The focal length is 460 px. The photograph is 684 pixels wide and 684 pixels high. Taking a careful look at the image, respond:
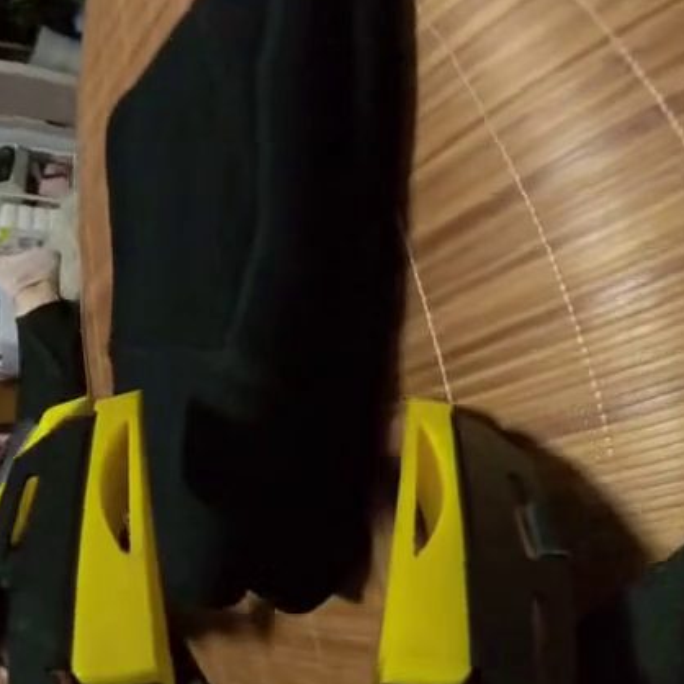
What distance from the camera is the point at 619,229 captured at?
129 millimetres

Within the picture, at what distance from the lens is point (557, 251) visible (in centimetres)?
14.3

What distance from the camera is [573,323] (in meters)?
0.14

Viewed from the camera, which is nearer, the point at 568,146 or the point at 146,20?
the point at 568,146

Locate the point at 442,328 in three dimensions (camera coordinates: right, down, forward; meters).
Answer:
(0.038, -0.006, 0.172)

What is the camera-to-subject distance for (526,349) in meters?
0.15

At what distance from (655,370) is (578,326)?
28 mm

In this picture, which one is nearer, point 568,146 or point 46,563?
point 46,563

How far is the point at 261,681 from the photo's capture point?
24.0 cm

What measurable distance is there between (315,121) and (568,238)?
0.09 metres

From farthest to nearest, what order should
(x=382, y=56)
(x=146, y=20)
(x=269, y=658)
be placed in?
(x=146, y=20) > (x=269, y=658) > (x=382, y=56)

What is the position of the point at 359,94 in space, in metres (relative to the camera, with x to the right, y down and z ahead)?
(0.009, -0.097, 0.168)

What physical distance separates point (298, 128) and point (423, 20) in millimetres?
91

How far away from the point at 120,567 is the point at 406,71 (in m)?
0.21

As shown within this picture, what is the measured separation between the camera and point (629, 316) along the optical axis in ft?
0.41

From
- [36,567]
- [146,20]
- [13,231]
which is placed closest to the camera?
[36,567]

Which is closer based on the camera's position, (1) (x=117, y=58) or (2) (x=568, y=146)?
(2) (x=568, y=146)

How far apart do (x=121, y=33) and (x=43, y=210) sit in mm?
1916

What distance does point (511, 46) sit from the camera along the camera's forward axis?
15.3cm

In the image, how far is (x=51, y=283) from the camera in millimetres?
667

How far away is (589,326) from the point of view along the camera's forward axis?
0.13 meters

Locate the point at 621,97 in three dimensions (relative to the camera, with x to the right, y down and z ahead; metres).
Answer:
(0.092, -0.082, 0.126)
